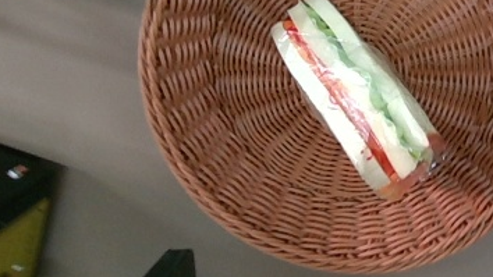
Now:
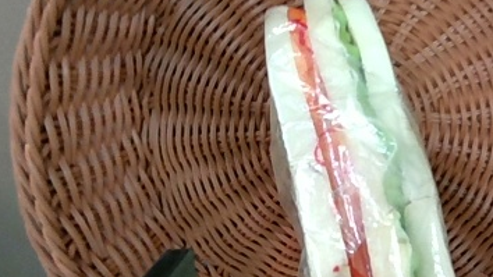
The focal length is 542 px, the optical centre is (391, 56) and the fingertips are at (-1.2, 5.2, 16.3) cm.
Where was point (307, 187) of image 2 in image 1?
[331, 118]
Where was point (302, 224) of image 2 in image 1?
[336, 137]
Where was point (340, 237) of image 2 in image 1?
[358, 135]
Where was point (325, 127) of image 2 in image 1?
[330, 83]
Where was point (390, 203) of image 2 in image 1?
[377, 108]
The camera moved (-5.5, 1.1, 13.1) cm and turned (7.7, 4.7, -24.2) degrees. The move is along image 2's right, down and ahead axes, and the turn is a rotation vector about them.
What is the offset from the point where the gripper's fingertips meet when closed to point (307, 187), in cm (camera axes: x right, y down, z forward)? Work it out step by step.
Match in image 1: (331, 118)
Lens distortion: small
Corrected for the turn = (331, 118) rotated by (-7.7, -4.7, 24.2) degrees = (248, 152)
Disparity in x = 248 - 307 = -59 px
Pixels from centre = 248 - 391 = -143 px
Depth = (focal length * move right - pixels from centre * move ahead) / disparity = (542 * (-5.5) - (-143) * 13.1) / (-59) = (-2981 - (-1873.3)) / (-59) = -1107.7 / (-59) = 18.8 cm
Right of the camera = (x - centre x) * depth / focal length = (307 - 391) * 18.8 / 542 = -2.9 cm
Down from the camera = (y - centre y) * depth / focal length = (187 - 56) * 18.8 / 542 = 4.5 cm
From the fingertips = (right, down, depth) - fingertips = (-2.9, 4.5, 18.8) - (-1.2, 5.2, 16.3) = (-1.7, -0.7, 2.5) cm
Would closing now pinch that exact spot? no
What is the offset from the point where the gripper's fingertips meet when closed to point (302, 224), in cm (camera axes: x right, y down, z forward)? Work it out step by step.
Match in image 1: (336, 137)
Lens distortion: small
Corrected for the turn = (336, 137) rotated by (-7.7, -4.7, 24.2) degrees = (245, 172)
Disparity in x = 245 - 302 = -57 px
Pixels from centre = 245 - 391 = -146 px
Depth = (focal length * move right - pixels from centre * move ahead) / disparity = (542 * (-5.5) - (-146) * 13.1) / (-57) = (-2981 - (-1912.6)) / (-57) = -1068.4 / (-57) = 18.7 cm
Right of the camera = (x - centre x) * depth / focal length = (302 - 391) * 18.7 / 542 = -3.1 cm
Down from the camera = (y - centre y) * depth / focal length = (224 - 56) * 18.7 / 542 = 5.8 cm
From the fingertips = (right, down, depth) - fingertips = (-3.1, 5.8, 18.7) - (-1.2, 5.2, 16.3) = (-1.9, 0.6, 2.4) cm
Would closing now pinch that exact spot? no
